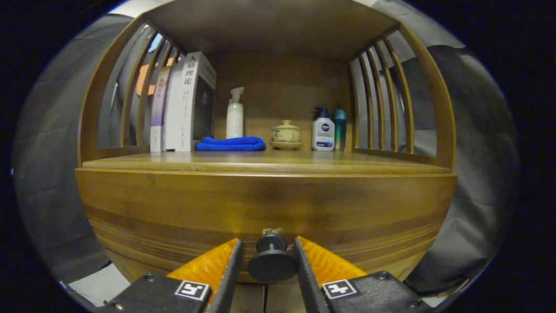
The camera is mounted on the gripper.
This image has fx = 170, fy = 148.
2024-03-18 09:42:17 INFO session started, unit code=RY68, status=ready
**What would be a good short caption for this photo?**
Gripper reaching toward a wooden cabinet

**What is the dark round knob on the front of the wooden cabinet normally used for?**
It is used for pulling the drawer open or pushing it closed.

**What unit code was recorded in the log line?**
RY68

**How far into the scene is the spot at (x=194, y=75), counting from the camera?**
The distance from the camera to the spot at (x=194, y=75) is 0.29 m.

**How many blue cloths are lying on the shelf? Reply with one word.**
One

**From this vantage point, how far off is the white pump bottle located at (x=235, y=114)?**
The camera is separated from the white pump bottle located at (x=235, y=114) by 0.43 m.

